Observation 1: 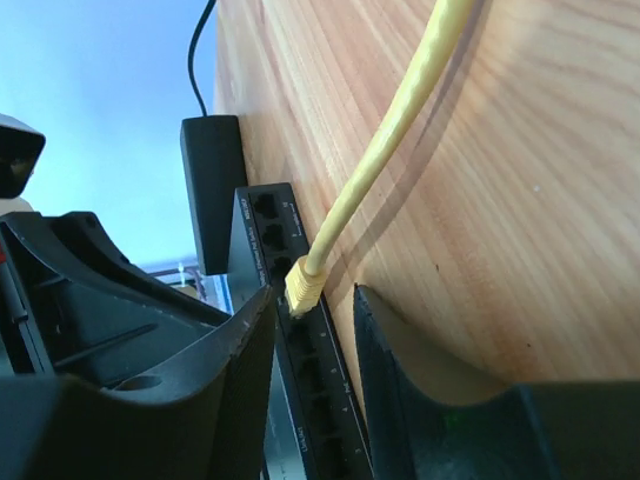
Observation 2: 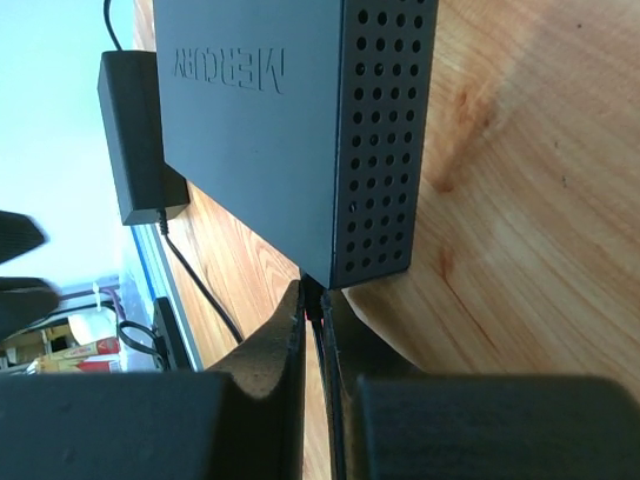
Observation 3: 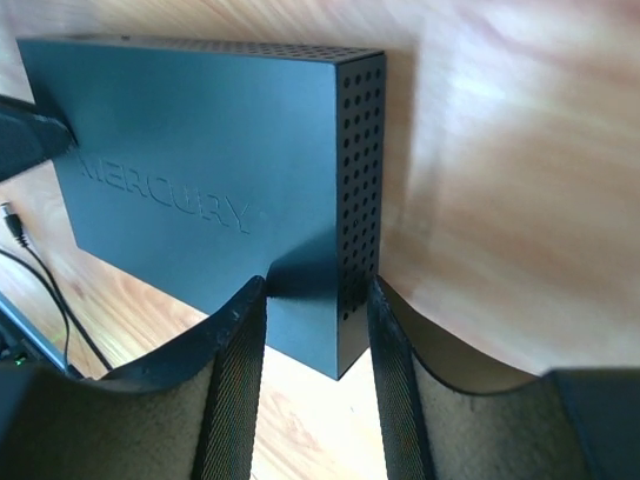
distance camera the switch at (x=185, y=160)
14.7 centimetres

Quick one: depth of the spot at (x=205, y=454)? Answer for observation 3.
7.0 centimetres

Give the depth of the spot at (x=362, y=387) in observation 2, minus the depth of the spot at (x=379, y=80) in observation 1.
-7.9 centimetres

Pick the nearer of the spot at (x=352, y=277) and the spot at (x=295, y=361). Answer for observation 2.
the spot at (x=295, y=361)

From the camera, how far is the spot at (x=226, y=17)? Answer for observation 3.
14.6 centimetres

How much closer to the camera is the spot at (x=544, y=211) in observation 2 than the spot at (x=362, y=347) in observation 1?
3.8 centimetres

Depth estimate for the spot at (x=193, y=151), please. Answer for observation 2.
18.4 centimetres

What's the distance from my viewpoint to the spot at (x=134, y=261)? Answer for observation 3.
19.7 centimetres

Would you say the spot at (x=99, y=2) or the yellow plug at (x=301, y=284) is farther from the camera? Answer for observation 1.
the spot at (x=99, y=2)

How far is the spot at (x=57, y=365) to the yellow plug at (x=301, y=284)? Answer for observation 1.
13.9 centimetres

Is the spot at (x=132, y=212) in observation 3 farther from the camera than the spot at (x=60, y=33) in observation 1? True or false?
false

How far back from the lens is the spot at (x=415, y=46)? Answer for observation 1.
10.0 centimetres

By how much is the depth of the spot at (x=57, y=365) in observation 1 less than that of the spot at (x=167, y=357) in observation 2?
17.0 centimetres

